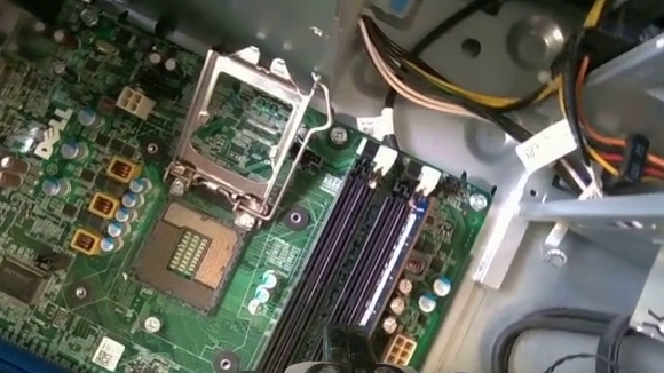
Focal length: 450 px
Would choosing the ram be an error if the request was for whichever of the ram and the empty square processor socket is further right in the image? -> no
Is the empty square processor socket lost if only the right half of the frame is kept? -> yes
